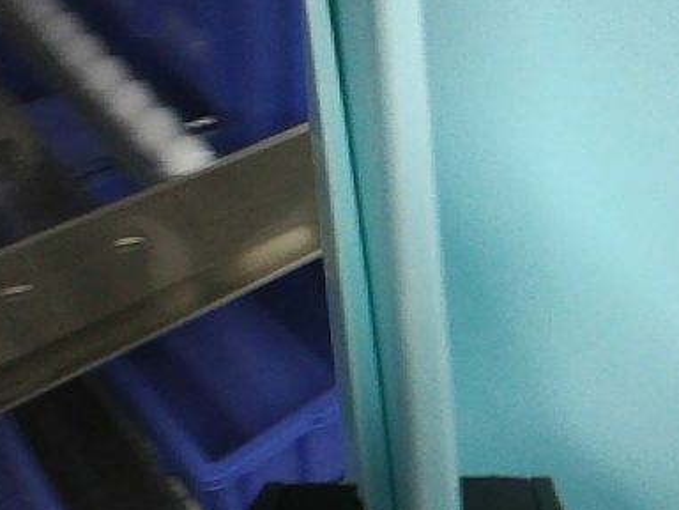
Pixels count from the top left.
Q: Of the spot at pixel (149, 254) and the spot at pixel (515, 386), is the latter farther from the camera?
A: no
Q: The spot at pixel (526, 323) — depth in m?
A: 0.149 m
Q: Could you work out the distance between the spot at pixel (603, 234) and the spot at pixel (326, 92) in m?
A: 0.066 m
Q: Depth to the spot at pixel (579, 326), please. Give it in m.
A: 0.150 m
